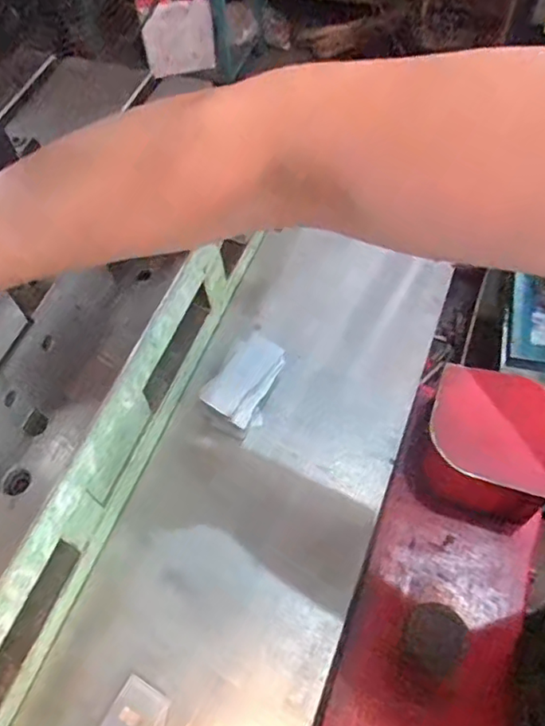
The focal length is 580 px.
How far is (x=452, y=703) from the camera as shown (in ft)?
1.73

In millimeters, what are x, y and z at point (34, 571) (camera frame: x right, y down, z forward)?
(-173, 152, 407)

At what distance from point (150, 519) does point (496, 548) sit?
13.99 inches

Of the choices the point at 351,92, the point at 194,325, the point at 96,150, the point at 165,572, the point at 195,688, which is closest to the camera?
the point at 351,92

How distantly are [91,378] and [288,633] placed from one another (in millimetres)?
265

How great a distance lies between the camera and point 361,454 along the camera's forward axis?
0.55 meters

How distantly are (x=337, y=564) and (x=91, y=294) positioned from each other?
1.007ft

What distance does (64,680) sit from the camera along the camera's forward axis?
447 millimetres

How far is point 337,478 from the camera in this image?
538mm

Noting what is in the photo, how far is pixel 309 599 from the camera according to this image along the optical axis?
480 millimetres

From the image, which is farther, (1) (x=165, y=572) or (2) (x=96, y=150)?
(1) (x=165, y=572)

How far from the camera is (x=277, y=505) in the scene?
529 mm

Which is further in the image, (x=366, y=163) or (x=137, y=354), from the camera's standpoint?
(x=137, y=354)

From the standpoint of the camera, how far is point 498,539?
23.78 inches

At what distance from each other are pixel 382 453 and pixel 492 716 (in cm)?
25.4

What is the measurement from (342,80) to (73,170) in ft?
0.41

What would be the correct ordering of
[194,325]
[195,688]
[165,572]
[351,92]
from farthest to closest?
[194,325] > [165,572] > [195,688] > [351,92]

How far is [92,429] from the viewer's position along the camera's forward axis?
1.466ft

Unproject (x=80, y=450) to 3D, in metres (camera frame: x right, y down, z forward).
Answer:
(-0.150, 0.068, 0.439)

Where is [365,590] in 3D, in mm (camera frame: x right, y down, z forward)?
(92, 227, 572)

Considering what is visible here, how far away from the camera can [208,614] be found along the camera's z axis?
18.85 inches

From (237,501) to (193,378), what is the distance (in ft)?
0.46

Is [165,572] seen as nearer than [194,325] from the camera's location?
Yes
